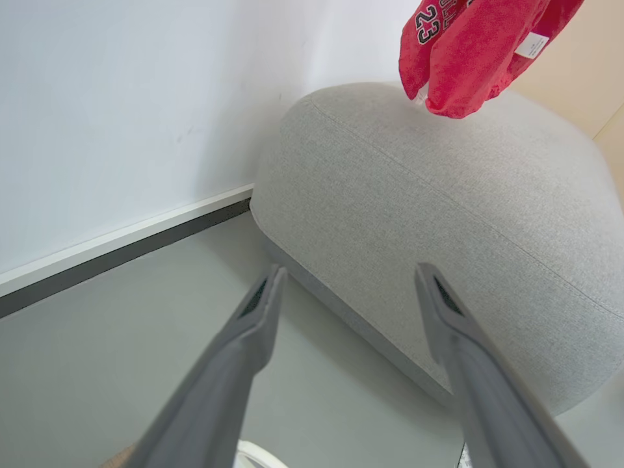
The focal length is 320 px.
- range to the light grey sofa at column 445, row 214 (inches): 14.4
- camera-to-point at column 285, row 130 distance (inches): 18.3
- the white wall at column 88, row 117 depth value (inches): 15.2
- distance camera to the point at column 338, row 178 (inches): 16.6
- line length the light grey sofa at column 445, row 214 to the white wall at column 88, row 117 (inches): 16.9
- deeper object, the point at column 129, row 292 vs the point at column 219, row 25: point at column 129, row 292
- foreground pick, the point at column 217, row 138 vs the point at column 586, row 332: point at column 586, row 332
